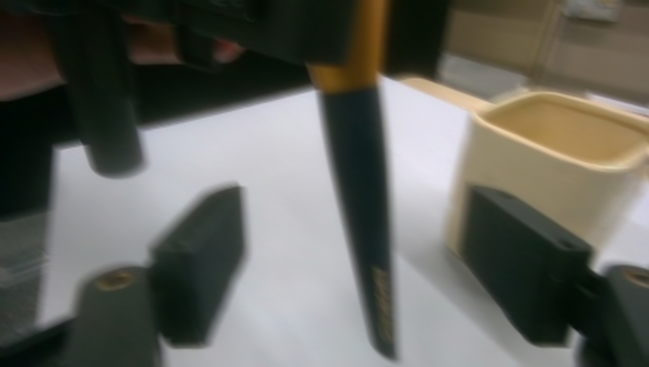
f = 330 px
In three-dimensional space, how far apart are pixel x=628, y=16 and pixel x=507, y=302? 161.8 cm.
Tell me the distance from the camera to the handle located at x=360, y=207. 9.7 cm.
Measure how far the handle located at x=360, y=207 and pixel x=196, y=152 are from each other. 33.7 cm.
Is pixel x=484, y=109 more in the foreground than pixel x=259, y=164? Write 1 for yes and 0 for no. 1
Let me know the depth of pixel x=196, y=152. 39.0 cm.
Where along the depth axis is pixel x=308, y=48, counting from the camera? 7.0 cm.
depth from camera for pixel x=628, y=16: 116.9 cm.
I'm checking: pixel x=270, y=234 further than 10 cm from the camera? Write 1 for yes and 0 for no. 1
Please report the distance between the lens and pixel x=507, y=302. 8.3 cm.
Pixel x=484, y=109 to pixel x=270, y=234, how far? 18.3 cm.
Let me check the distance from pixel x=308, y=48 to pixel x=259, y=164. 30.2 cm.
